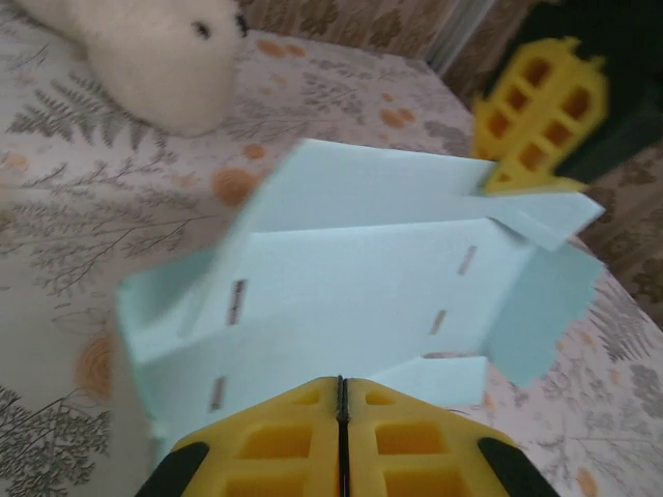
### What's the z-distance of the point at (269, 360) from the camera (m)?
0.164 m

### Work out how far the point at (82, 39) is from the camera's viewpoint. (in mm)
281 mm

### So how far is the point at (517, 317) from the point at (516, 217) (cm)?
7.8 cm

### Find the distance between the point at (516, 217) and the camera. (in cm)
20.9 cm

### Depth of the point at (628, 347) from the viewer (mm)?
464 mm

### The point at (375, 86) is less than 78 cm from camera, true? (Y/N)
Y

